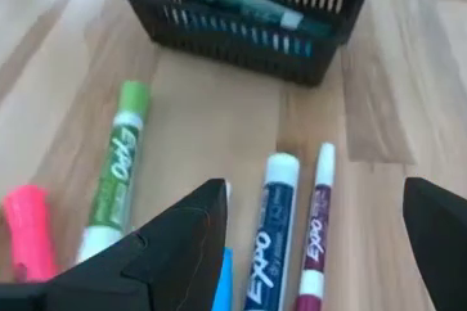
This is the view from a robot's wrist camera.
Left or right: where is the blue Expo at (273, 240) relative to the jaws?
Left
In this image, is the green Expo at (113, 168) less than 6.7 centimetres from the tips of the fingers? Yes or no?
No
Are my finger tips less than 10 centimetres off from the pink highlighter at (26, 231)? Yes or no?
No
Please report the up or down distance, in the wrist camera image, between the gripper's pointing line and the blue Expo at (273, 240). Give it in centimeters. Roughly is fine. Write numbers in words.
Six centimetres down
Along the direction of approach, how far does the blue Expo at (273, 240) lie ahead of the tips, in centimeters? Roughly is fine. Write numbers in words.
Seven centimetres
